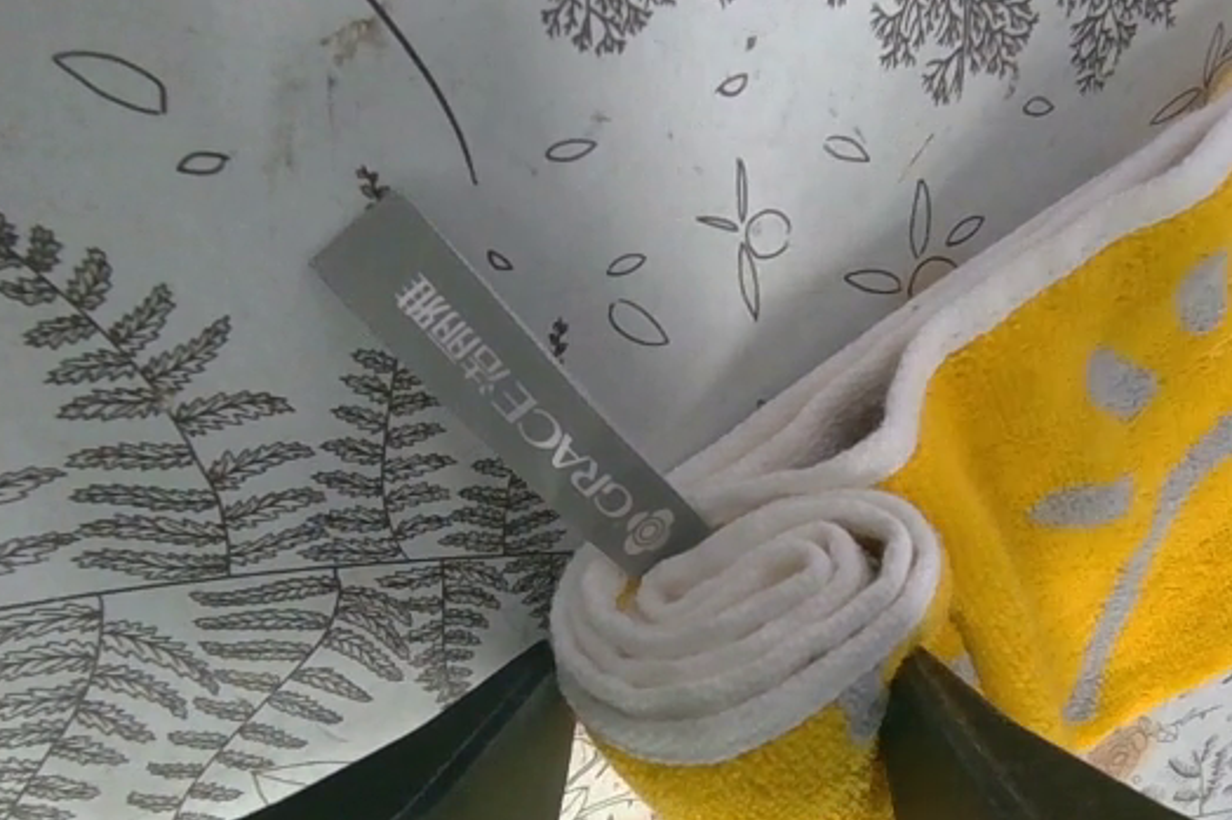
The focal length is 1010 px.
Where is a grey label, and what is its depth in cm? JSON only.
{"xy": [396, 271], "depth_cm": 10.8}
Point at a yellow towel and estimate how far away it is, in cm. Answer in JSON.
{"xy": [1101, 466], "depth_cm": 16.3}
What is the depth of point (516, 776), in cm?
11.4
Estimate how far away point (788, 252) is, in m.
0.134
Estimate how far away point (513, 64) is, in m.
0.105
